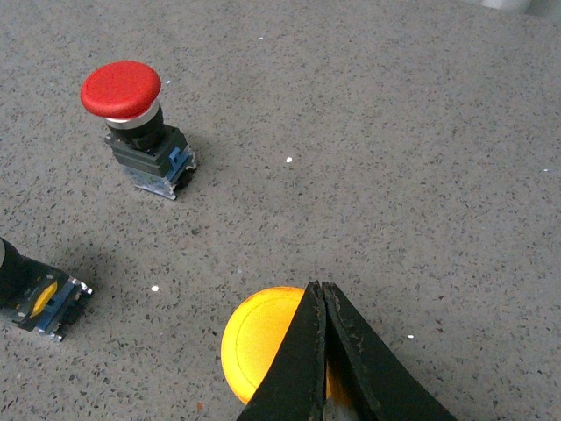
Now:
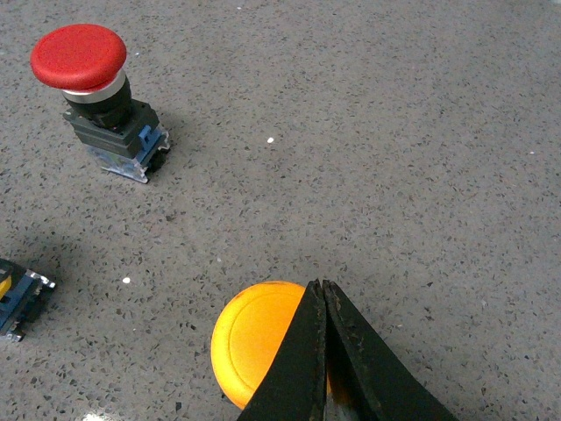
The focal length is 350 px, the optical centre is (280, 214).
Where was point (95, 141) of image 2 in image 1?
[130, 162]
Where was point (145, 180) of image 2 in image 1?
[173, 197]
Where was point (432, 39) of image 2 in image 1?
[445, 62]
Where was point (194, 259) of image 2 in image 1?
[216, 270]
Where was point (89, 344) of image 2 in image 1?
[121, 346]
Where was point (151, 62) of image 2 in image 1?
[180, 89]
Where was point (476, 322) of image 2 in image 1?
[487, 335]
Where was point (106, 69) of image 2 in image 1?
[143, 99]
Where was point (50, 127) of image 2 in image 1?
[91, 149]
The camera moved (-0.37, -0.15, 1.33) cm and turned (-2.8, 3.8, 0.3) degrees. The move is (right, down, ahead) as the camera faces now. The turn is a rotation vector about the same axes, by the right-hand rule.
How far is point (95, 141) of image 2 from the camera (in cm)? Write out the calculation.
Match in image 1: (130, 162)
Lens distortion: small
Corrected for the turn = (130, 162) rotated by (2.8, -3.8, -0.3) degrees = (100, 143)
Shift in x = 100 - 95 = 5 px, too small to triangulate
Depth by eye ≈ 17.9 cm
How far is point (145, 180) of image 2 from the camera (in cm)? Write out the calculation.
Match in image 1: (173, 197)
Lens distortion: small
Corrected for the turn = (173, 197) rotated by (2.8, -3.8, -0.3) degrees = (146, 180)
Shift in x = 146 - 145 = 1 px, too small to triangulate
Depth by eye ≈ 20.0 cm
